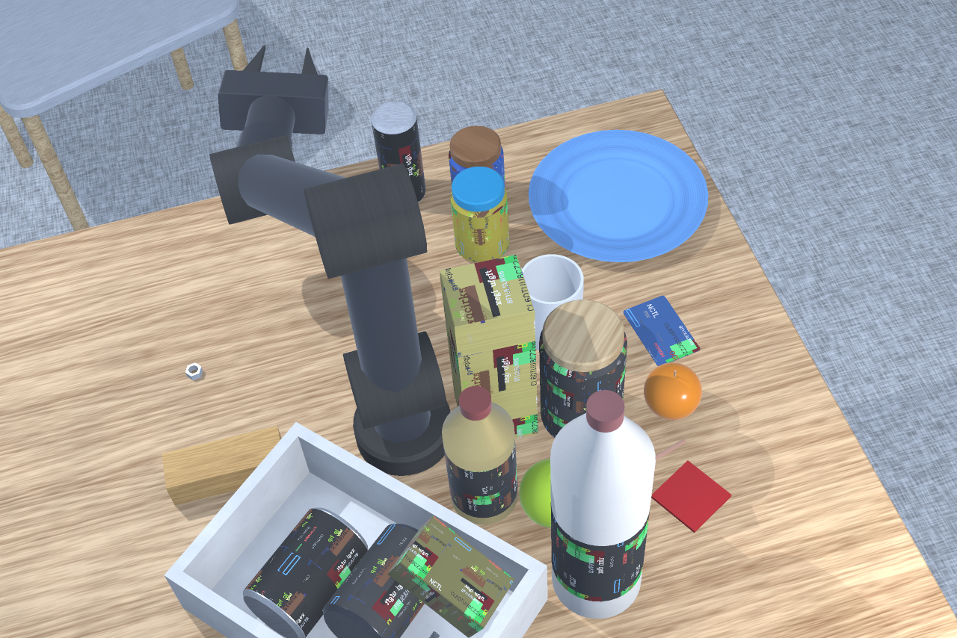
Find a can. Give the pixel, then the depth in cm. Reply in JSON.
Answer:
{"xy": [399, 141], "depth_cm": 144.8}

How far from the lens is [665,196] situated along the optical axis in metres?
1.53

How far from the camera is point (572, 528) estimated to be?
107.8cm

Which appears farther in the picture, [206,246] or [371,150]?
[371,150]

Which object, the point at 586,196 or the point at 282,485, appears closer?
the point at 282,485

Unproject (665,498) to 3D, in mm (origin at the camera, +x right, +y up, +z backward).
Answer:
(191, -184, -1278)

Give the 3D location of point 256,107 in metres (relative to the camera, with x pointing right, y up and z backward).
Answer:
(-0.255, 0.243, -1.434)

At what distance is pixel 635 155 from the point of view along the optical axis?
61.55 inches

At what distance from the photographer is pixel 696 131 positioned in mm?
2576

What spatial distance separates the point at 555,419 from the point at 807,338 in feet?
3.56

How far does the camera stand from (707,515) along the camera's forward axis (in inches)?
49.79

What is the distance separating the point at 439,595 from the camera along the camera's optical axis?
3.703 ft

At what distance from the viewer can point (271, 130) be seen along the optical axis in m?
1.39

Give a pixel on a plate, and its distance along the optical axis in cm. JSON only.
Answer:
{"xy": [618, 196], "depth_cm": 153.0}

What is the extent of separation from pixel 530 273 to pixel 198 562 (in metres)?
0.47

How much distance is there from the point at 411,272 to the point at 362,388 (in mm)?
293

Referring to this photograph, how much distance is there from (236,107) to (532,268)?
402mm

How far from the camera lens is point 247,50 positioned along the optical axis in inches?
110.28

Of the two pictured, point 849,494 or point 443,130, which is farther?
point 443,130
